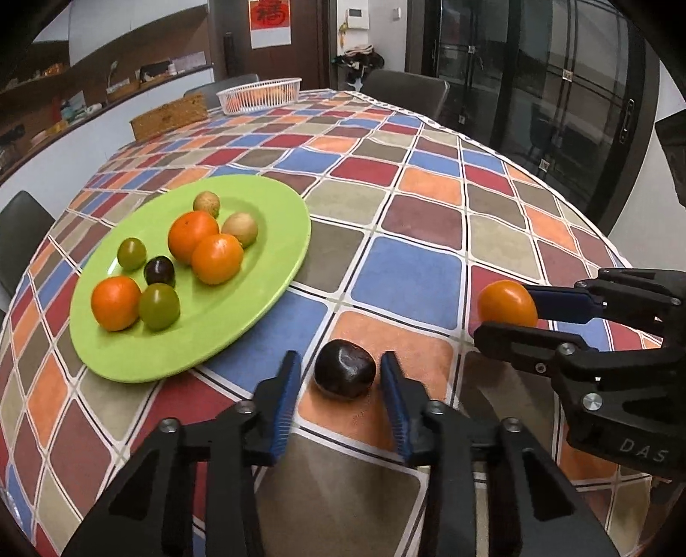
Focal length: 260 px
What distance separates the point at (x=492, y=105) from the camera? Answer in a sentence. The scene depth at the point at (x=492, y=105) is 39.5 in.
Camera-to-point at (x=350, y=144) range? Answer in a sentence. The point at (x=350, y=144) lies at roughly 13.6 in from the camera.
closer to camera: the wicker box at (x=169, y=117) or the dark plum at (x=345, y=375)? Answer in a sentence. Between the wicker box at (x=169, y=117) and the dark plum at (x=345, y=375), the one more in the foreground is the dark plum.
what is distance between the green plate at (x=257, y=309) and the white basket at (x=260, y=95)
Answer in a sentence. From the green plate at (x=257, y=309) to the white basket at (x=260, y=95) it is 28.8 in.
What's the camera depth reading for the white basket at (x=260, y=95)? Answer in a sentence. The white basket at (x=260, y=95) is at a depth of 22.3 in.
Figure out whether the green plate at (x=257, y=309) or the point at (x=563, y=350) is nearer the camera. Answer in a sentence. Checking the point at (x=563, y=350) against the green plate at (x=257, y=309), the one with less depth is the point at (x=563, y=350).
